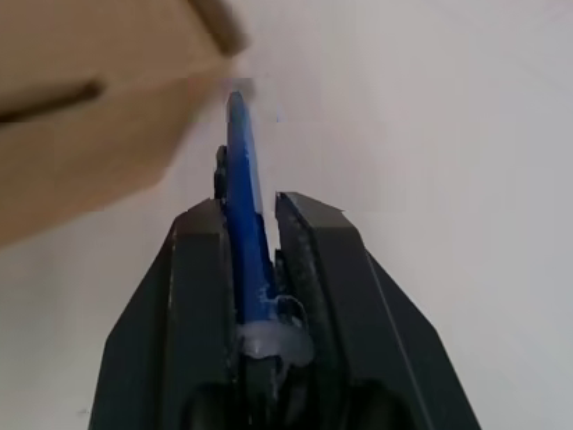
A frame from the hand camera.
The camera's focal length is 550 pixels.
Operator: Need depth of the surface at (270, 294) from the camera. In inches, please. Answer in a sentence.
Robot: Looking through the camera, the surface at (270, 294) is about 2.9 in away.
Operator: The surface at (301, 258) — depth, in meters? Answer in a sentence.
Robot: Along the camera's viewing axis, the surface at (301, 258) is 0.076 m out.
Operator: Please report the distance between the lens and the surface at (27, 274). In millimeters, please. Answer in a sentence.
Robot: In this image, the depth of the surface at (27, 274) is roughly 130 mm.
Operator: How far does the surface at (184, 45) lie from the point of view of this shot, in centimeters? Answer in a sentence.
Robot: The surface at (184, 45) appears at a camera distance of 10.9 cm.
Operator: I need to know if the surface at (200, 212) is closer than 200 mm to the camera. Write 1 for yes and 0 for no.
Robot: 1
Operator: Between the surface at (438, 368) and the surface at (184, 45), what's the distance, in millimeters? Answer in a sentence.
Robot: Measured point to point, the surface at (438, 368) and the surface at (184, 45) are 79 mm apart.
